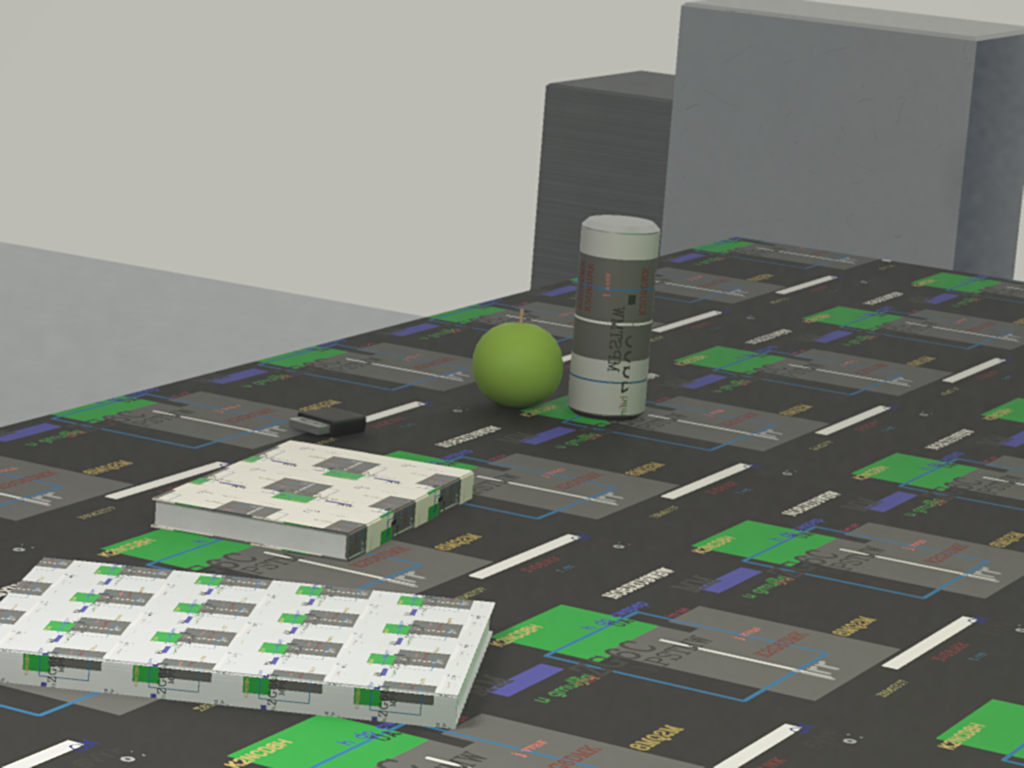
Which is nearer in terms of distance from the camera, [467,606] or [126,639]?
[126,639]

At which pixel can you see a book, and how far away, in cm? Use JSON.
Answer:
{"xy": [314, 500], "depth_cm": 179.3}

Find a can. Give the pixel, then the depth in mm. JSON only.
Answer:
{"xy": [613, 317], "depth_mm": 2116}

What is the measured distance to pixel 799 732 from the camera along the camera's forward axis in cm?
149.5

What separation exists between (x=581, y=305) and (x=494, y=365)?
0.235 ft

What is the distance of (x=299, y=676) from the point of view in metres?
1.468

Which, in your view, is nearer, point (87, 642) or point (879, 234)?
point (87, 642)

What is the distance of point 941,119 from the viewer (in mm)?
3202

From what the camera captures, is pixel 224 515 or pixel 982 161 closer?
pixel 224 515

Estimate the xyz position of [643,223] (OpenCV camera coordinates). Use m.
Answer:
(0.089, -0.108, 2.125)

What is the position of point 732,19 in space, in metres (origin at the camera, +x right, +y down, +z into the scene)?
(0.231, -0.382, 3.296)

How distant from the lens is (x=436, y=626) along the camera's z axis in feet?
5.137

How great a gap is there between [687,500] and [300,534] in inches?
11.55

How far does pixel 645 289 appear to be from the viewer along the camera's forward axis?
2.121 meters

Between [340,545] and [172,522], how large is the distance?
0.104m

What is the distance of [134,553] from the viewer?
1.717 metres

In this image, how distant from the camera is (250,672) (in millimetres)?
1469

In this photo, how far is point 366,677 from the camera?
1475mm

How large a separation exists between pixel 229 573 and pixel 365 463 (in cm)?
21.5
